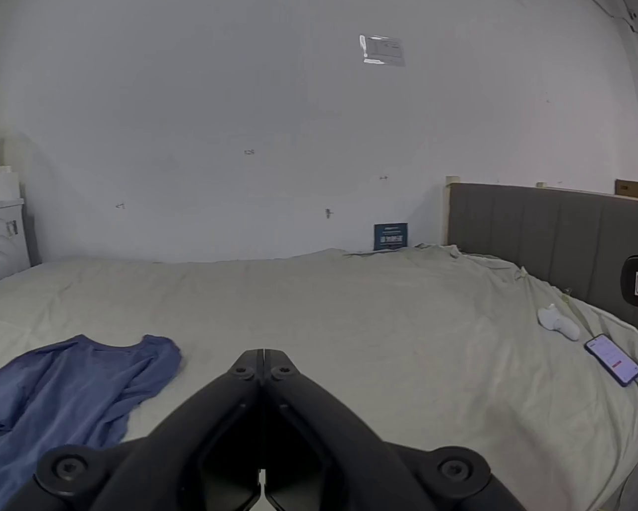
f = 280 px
**How far does the point at (369, 460) lie from the point of view of this shot in cm?**
The camera is 5.5 centimeters from the point at (369, 460).

**Can you estimate how far the point at (369, 460) is from the point at (471, 42) in cm?**
It's about 187.8 centimeters.

**What's the distance between the point at (389, 377) and the point at (379, 391) in cm?**
Close to 3.9 centimeters.

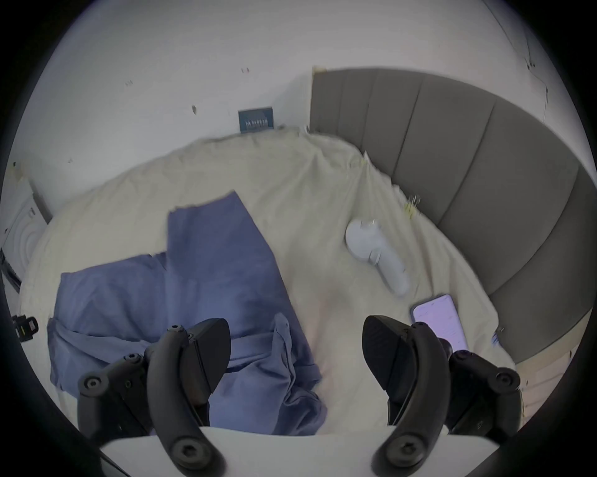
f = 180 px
**How far does the point at (400, 280) lie from the point of view of this shot in cm?**
The camera is 21.0 centimeters from the point at (400, 280).

**Can you estimate how far the point at (417, 249) is from the point at (243, 330) in cm?**
It's about 29.0 centimeters.

**What's the distance between the point at (388, 258) and the point at (245, 389) in cm?**
Close to 24.3 centimeters.

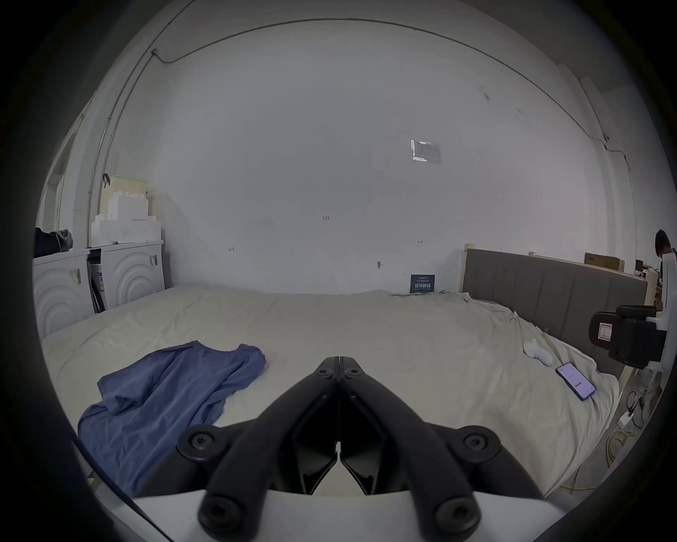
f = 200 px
**How far does the point at (328, 132) lie from the point of view of this shot in cm?**
The camera is 110.3 centimeters from the point at (328, 132).

**Can you estimate how far the point at (350, 163) is from the point at (419, 125) in cm?**
It's about 60.5 centimeters.

**What's the distance between the point at (225, 353) and the point at (328, 132) in cm?**
Close to 132.9 centimeters.

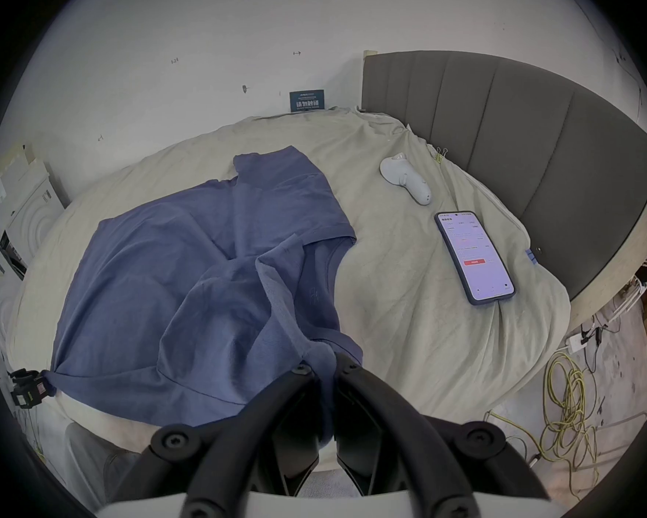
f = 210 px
**How far does the point at (266, 396) lie from the point of view of this shot in cm?**
The camera is 6.5 centimeters from the point at (266, 396).

**Can you estimate how far the point at (480, 276) is from the point at (400, 297) in cm?**
It's about 12.1 centimeters.

**What's the distance between the point at (458, 248) and the point at (266, 396) in cm?**
Close to 29.6 centimeters.

